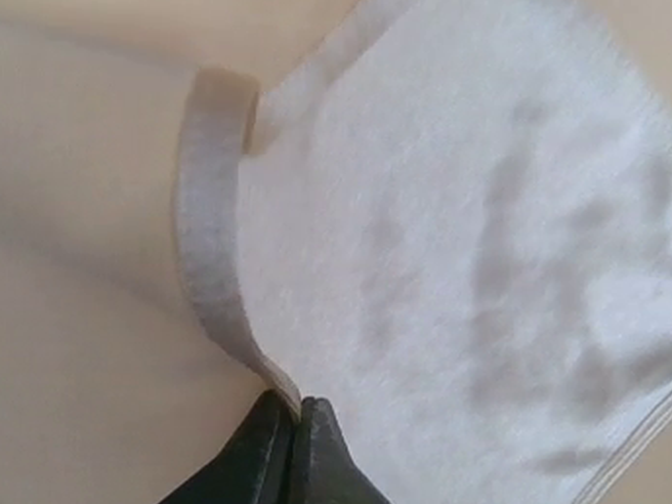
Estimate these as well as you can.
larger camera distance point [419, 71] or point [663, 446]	Point [663, 446].
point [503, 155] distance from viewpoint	0.192 meters.
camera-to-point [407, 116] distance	0.185 meters.
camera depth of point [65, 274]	0.184 meters.
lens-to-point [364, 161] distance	0.186 meters.
